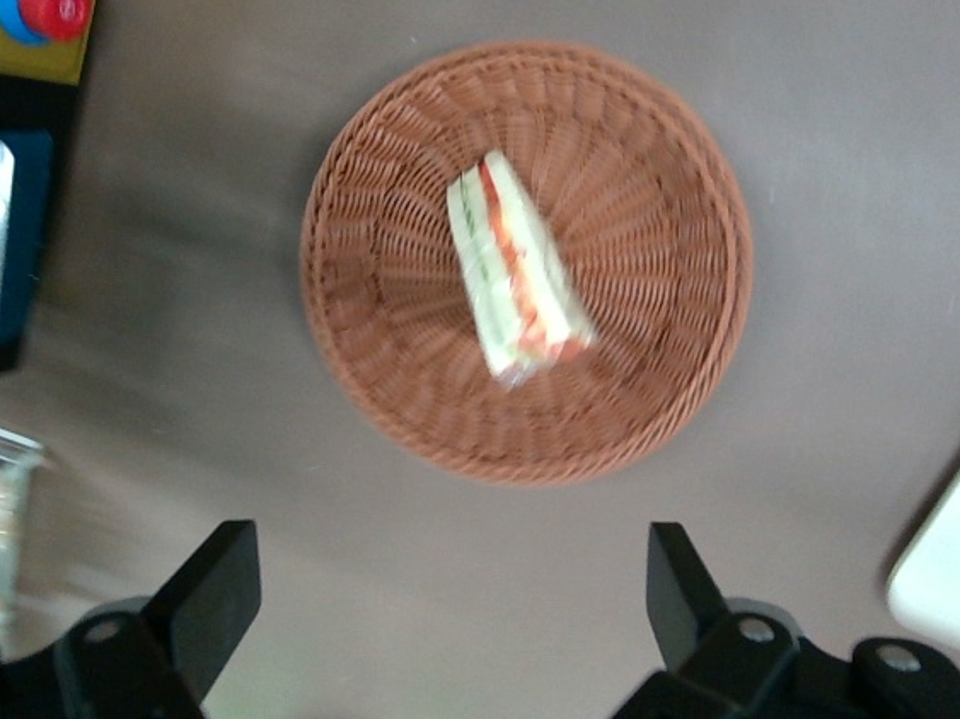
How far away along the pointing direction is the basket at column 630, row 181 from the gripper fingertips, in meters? 0.301
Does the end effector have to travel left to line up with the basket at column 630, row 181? no
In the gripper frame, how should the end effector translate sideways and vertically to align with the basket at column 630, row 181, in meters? 0.096 right, 0.096 up
